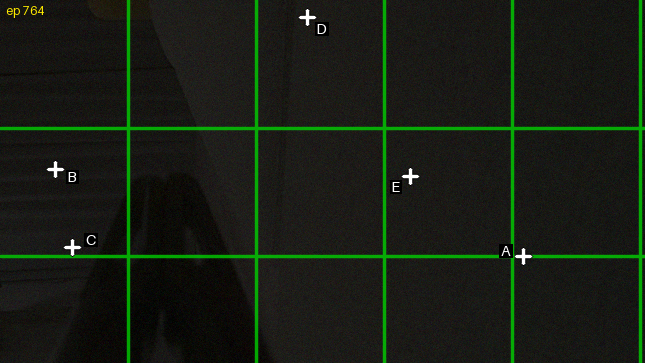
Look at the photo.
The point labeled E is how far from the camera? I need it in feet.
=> 0.8
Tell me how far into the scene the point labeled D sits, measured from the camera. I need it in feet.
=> 1.2
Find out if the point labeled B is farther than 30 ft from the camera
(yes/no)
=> no
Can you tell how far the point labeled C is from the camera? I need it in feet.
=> 12.8
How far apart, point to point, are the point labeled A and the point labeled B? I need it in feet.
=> 13.0
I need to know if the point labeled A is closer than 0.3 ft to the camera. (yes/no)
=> no
